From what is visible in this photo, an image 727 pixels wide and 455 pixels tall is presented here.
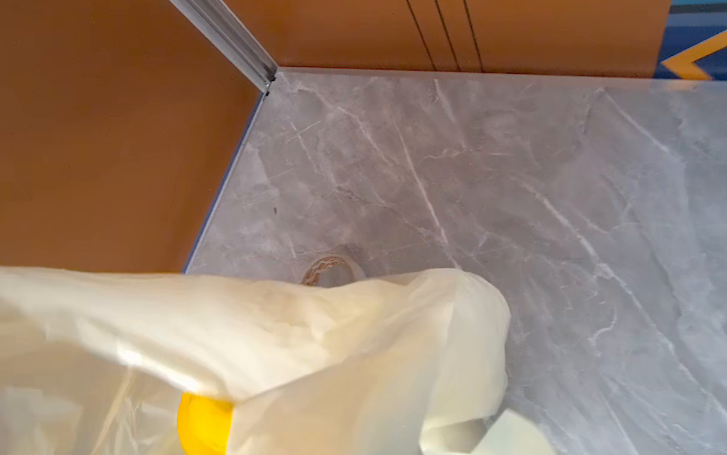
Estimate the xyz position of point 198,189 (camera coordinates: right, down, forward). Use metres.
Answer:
(-0.282, -0.061, 0.712)

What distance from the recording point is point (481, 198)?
47.5cm

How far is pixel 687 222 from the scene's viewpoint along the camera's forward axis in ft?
1.22

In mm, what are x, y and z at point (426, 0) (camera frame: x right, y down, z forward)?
(77, -257, 483)

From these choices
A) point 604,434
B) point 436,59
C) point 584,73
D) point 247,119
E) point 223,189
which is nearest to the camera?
point 604,434

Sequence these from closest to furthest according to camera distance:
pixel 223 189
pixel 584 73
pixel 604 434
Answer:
pixel 604 434 < pixel 584 73 < pixel 223 189

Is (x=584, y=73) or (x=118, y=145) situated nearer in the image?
(x=584, y=73)

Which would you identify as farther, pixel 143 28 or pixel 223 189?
pixel 223 189

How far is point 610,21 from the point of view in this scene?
16.21 inches

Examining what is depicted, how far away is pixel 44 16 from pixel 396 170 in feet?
1.50

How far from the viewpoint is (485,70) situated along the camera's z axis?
55.3 centimetres

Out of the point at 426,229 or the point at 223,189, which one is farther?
the point at 223,189

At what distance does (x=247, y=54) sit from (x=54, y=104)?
0.30 metres

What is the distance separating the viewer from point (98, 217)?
0.59m

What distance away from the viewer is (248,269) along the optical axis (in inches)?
23.70

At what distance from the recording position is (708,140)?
15.24 inches

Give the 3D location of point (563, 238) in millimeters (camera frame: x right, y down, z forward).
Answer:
(213, 11, 419)

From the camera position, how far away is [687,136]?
397 mm

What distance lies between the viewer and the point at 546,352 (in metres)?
0.39

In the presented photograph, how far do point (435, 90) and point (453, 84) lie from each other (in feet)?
0.08

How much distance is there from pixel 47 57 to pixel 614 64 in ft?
2.23

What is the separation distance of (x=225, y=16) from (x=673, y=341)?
0.72 m

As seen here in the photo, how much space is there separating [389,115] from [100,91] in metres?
0.39
